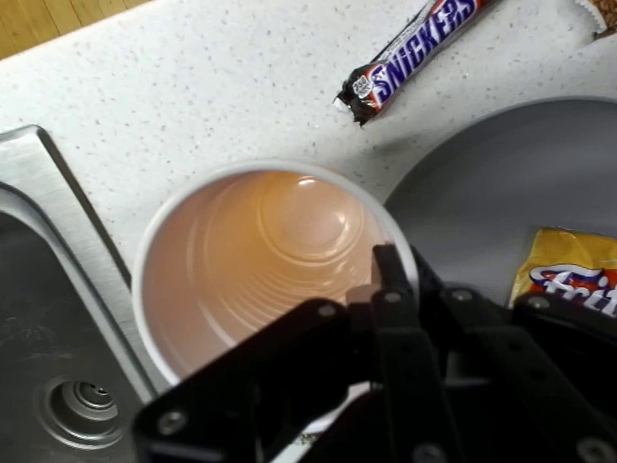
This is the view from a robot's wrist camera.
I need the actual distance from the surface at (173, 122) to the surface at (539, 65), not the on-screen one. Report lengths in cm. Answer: approx. 24.1 cm
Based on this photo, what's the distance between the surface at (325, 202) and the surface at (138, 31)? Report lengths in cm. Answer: approx. 16.7 cm
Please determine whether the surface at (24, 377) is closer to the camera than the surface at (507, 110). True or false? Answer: false
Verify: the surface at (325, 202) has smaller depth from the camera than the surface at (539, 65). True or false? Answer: true
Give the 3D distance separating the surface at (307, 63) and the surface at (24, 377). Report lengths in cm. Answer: approx. 51.8 cm
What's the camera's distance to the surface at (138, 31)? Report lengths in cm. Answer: approx. 29.6 cm
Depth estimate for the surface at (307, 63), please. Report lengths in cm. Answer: approx. 30.0 cm
